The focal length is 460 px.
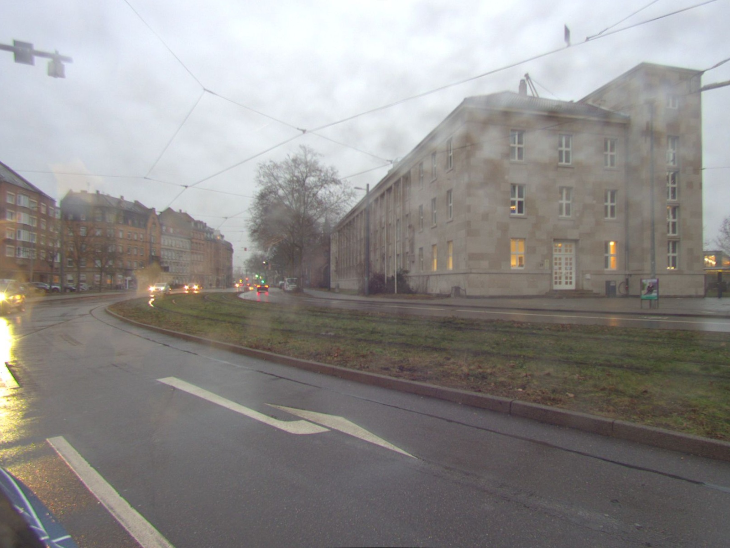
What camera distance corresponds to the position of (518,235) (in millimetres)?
29445

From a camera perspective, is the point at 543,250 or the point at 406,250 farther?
the point at 406,250

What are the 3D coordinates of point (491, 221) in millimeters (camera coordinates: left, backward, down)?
(-8206, -29095, -3277)

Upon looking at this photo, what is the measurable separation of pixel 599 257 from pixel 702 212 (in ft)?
25.8

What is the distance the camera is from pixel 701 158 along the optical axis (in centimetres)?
3061

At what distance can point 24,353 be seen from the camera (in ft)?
32.8

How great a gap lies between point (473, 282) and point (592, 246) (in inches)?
361

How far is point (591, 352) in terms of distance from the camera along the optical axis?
8308mm

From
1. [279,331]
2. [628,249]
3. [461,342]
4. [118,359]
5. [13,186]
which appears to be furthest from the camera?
[13,186]

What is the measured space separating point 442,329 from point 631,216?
24723mm

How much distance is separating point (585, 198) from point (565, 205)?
1536 millimetres

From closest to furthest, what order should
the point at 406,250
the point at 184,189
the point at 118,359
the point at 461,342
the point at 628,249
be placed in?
the point at 118,359 → the point at 461,342 → the point at 184,189 → the point at 628,249 → the point at 406,250

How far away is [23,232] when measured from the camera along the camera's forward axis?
248 feet

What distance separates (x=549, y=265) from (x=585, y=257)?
2.78 meters

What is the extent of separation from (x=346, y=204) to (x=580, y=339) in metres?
47.5

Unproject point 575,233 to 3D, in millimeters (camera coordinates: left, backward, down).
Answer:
(-14329, -30341, -2707)

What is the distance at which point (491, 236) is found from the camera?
95.4ft

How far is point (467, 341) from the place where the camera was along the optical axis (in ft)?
34.5

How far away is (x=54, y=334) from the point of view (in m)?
14.0

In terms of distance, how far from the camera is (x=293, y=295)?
54467mm

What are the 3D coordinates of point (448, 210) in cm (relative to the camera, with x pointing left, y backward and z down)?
(-603, -3231, -441)

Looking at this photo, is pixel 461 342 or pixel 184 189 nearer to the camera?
pixel 461 342

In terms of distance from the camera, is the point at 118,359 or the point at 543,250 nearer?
the point at 118,359
